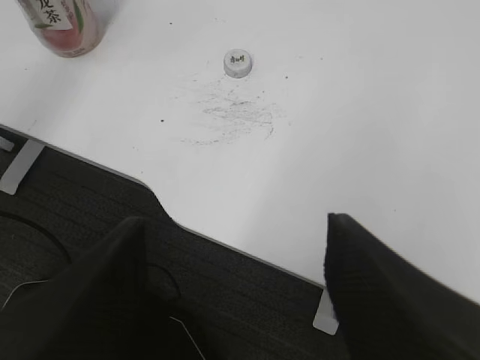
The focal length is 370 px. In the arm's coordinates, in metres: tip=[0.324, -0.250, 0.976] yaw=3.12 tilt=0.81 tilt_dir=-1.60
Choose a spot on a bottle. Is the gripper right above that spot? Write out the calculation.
Bottle: pixel (65, 26)
Going straight down, the gripper lands at: (231, 305)
Offset right in the image ≈ -0.164 m
Offset up in the image ≈ 0.249 m
Image right, in the arm's axes = (cos(yaw), sin(yaw)) = (cos(3.12), sin(3.12)) = (-1.000, 0.022)
Image up, in the arm's axes = (-sin(yaw), cos(yaw)) = (-0.022, -1.000)
Move = offset right * image right + offset up * image up = -0.164 * (-1.000, 0.022) + 0.249 * (-0.022, -1.000) = (0.159, -0.253) m
Target = tip + move = (0.324, -0.250) + (0.159, -0.253) = (0.483, -0.503) m
Distance to move = sqrt(0.159^2 + (-0.253)^2) = 0.299 m
Lined up (within 0.02 m)? 0.299 >= 0.02, so no
